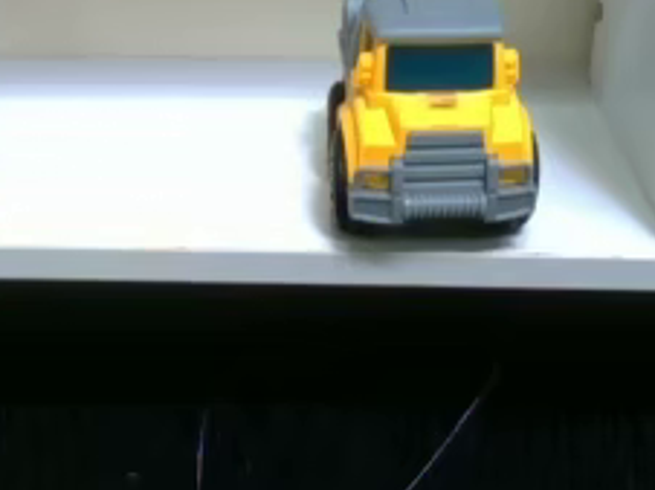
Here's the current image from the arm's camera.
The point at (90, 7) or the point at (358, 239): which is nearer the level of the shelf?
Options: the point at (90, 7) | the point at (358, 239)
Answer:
the point at (358, 239)
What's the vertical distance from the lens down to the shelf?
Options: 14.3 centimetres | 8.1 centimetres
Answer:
14.3 centimetres
